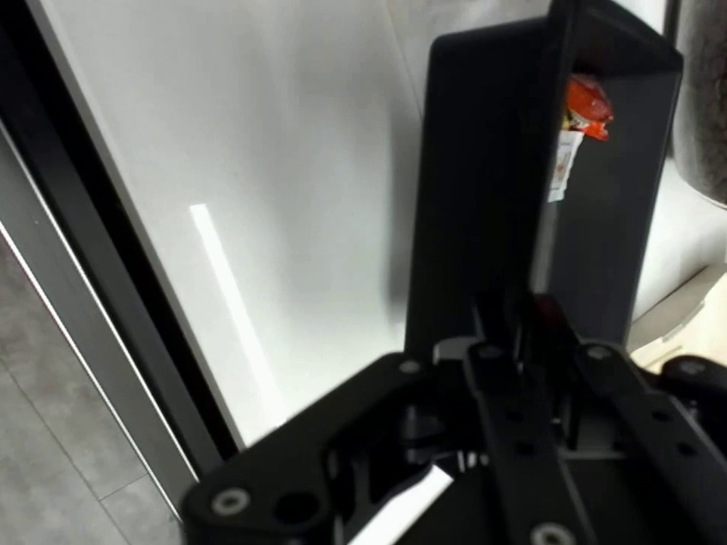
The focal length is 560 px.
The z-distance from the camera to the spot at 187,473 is 29.9 centimeters.
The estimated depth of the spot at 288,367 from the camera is 24.5 centimeters.
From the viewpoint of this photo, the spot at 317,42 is 20.1 centimeters away.
